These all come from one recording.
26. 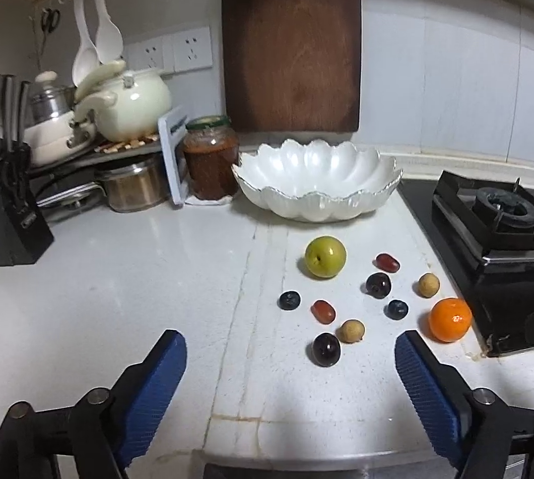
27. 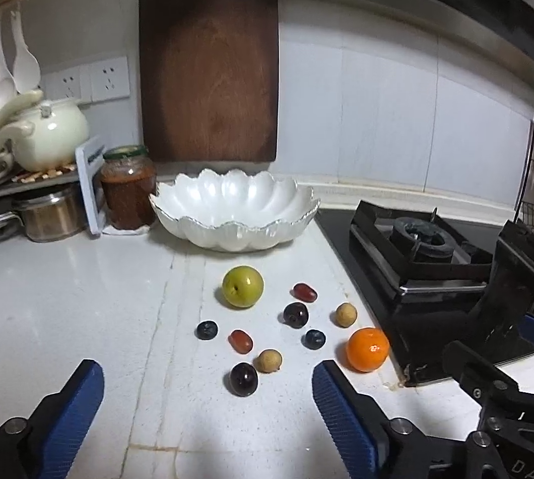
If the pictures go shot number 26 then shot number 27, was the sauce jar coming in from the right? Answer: yes
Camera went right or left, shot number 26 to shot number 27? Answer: right
